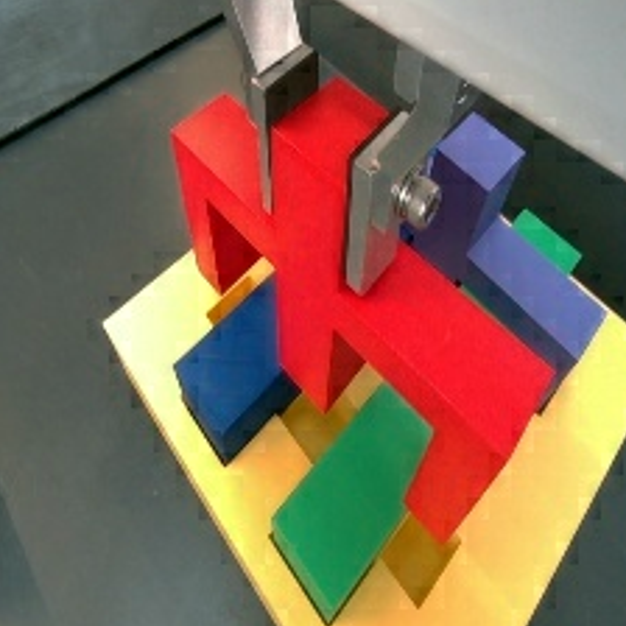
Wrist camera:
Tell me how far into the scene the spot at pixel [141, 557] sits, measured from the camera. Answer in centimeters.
That's 24.5 cm.

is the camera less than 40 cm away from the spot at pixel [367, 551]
Yes

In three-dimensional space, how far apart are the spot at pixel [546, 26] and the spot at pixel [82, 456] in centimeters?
It's about 28.9 cm.

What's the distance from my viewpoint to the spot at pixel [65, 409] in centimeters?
It's 28.0 cm away.

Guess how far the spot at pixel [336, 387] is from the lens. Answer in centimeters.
Roughly 19.3 cm.

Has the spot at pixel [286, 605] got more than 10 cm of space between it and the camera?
Yes

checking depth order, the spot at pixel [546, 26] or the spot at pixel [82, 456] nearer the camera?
Going with the spot at pixel [546, 26].

